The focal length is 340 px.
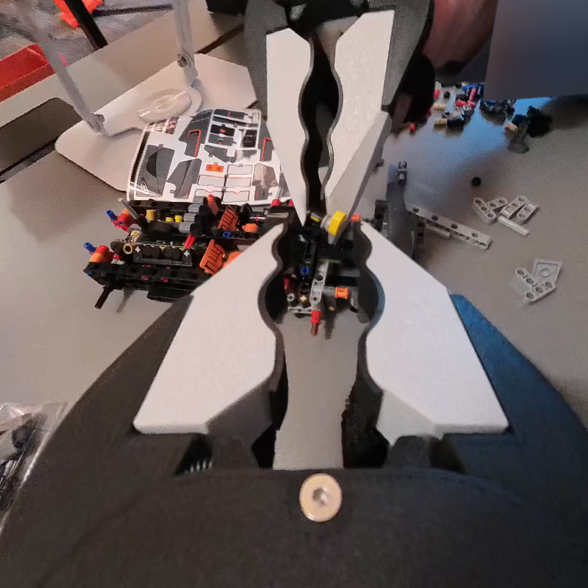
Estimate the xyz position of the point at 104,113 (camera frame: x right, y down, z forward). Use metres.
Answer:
(-0.224, -0.220, 0.412)

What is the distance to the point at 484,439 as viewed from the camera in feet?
0.198

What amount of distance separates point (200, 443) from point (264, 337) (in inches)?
1.00

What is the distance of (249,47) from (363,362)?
6.64 inches

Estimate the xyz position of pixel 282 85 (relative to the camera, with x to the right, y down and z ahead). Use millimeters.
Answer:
(-4, -102, 156)

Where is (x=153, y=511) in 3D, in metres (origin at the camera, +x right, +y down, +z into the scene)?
(-0.019, 0.030, 0.053)

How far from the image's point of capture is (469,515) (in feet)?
0.159

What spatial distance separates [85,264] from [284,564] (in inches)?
12.50

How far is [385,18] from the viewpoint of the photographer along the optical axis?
129mm

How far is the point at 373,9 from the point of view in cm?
13.2

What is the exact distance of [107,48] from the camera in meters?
0.514

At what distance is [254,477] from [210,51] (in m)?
0.570

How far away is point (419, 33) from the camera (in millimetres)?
124

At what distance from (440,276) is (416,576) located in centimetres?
21.8

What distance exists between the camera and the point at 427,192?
0.897ft

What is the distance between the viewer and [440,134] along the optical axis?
0.993 ft

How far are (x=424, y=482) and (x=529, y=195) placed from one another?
11.24 inches

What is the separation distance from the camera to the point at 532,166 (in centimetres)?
26.5
